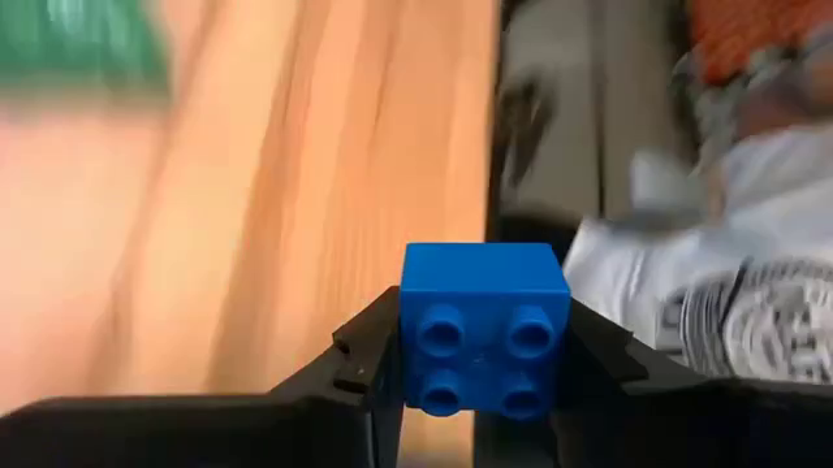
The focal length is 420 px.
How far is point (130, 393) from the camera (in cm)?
18.2
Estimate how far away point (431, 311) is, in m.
0.082
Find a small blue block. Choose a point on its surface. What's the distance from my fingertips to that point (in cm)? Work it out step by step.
Where the fingertips would meet: pixel (459, 311), depth ≈ 11.0 cm
Small blue block: pixel (484, 291), depth ≈ 8.2 cm
Forward = object depth − fingertip depth = 8.2 − 11.0 = -2.8 cm
Right of the fingertips ≈ 0.2 cm
Down from the fingertips ≈ -0.9 cm
Distance = √(forward² + right² + down²) = √((-2.8)² + 0.2² + (-0.9)²) = 2.9 cm
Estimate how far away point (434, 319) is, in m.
0.080
